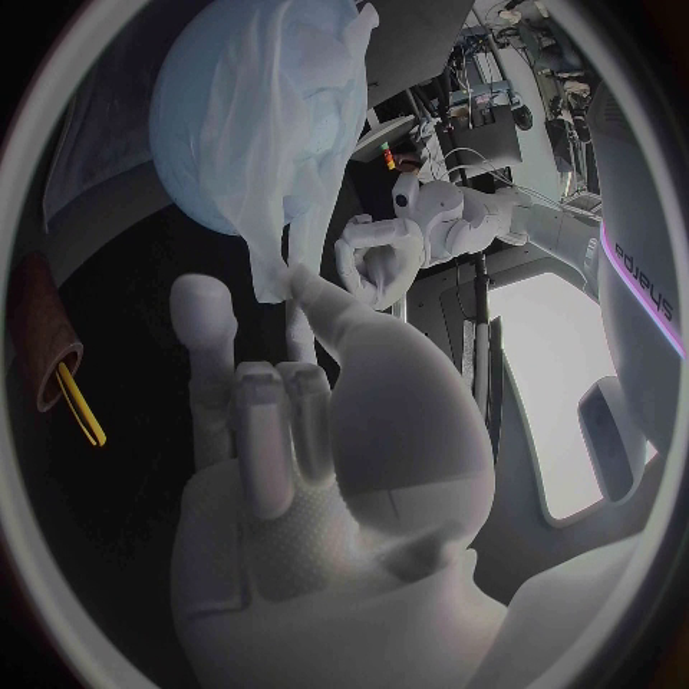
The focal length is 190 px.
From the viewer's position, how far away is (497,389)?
0.440m

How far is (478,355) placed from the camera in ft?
1.715

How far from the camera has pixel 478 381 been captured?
0.498m

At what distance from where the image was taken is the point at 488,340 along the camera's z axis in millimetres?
516
